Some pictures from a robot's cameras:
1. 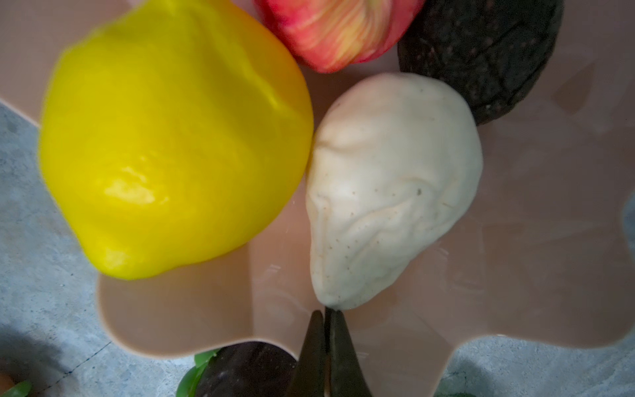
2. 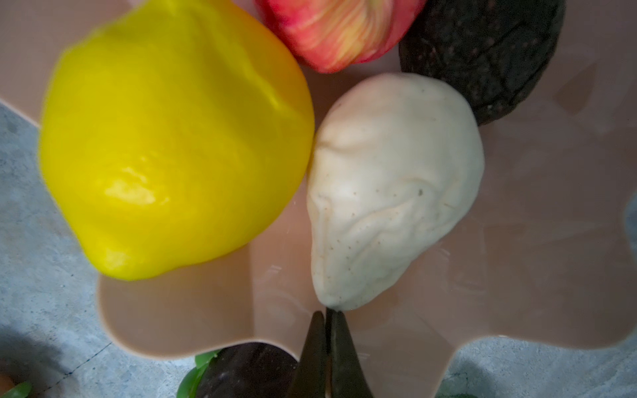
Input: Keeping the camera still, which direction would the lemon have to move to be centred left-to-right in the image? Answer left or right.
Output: Right.
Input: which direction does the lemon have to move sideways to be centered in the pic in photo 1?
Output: Right.
